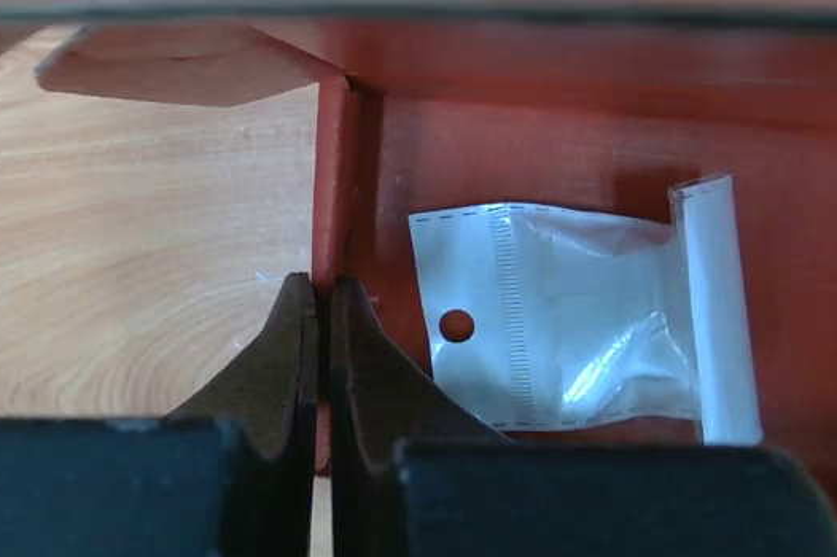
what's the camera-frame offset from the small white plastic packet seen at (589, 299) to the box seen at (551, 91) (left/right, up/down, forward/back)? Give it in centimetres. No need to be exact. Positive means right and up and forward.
(-1, 4, 0)
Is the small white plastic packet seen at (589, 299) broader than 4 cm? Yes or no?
yes
